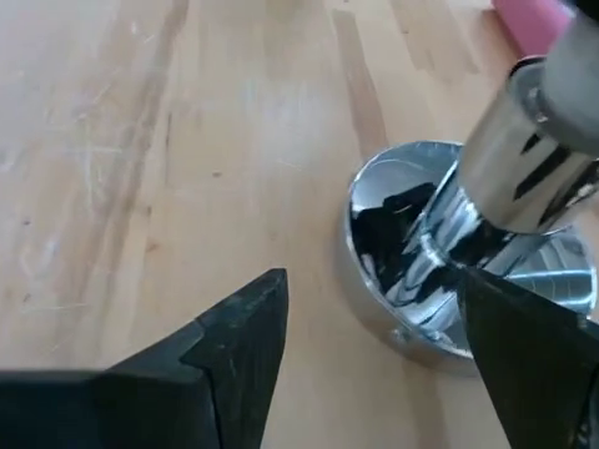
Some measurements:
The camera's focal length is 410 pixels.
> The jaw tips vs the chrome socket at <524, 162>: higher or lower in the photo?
lower
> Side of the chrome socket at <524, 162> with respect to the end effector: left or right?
right
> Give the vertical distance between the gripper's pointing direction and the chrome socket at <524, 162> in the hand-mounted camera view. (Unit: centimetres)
up: 3.4 cm
